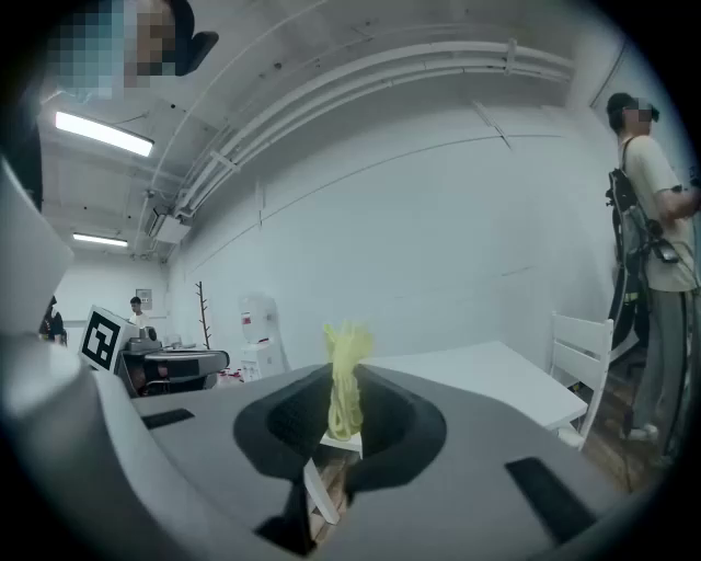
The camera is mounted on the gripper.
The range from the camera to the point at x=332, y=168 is 136.7 centimetres.
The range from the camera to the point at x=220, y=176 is 148.7 centimetres.
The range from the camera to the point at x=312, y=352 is 134.0 centimetres.
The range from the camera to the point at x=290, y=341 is 144.0 centimetres.
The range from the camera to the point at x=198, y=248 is 236.4 centimetres.
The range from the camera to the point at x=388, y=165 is 117.0 centimetres.
